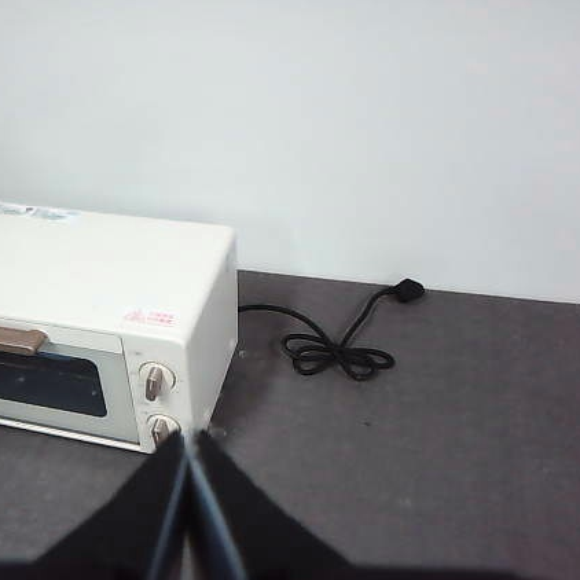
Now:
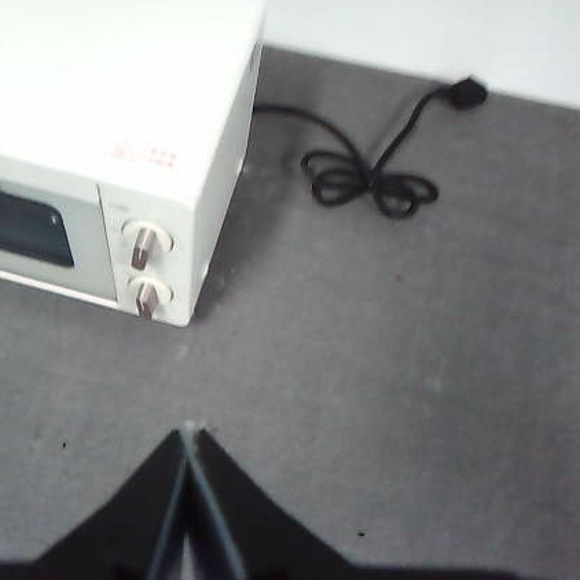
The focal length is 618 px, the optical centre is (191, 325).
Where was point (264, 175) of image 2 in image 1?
[256, 356]
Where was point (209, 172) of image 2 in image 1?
[195, 328]
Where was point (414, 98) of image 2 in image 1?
[367, 298]
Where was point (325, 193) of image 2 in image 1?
[303, 364]
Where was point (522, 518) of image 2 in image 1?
out of view
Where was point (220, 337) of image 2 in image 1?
hidden
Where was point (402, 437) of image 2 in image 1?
[381, 546]
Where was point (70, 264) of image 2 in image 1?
[104, 412]
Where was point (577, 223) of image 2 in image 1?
[512, 376]
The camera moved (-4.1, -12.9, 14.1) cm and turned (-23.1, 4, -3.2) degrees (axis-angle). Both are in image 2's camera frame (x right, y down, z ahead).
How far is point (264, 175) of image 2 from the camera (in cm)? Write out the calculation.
Match in image 1: (256, 356)
Lens distortion: small
Corrected for the turn = (256, 356) rotated by (23.1, -4, 3.2) degrees = (220, 100)
Shift in y = 100 − 175 = -75 px
Pixels from centre = 100 − 325 = -225 px
Depth = (focal length × move down − pixels from centre × move ahead) ÷ shift = (618 × (-12.9) − (-225) × 14.1) ÷ (-75) = (-7972.2 − (-3172.5)) ÷ (-75) = -4799.7 ÷ (-75) = 64.0 cm
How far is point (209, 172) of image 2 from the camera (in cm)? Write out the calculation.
Match in image 1: (195, 328)
Lens distortion: small
Corrected for the turn = (195, 328) rotated by (23.1, -4, 3.2) degrees = (157, 64)
Shift in y = 64 − 172 = -108 px
Pixels from centre = 64 − 325 = -261 px
Depth = (focal length × move down − pixels from centre × move ahead) ÷ shift = (618 × (-12.9) − (-261) × 14.1) ÷ (-108) = (-7972.2 − (-3680.1)) ÷ (-108) = -4292.1 ÷ (-108) = 39.7 cm
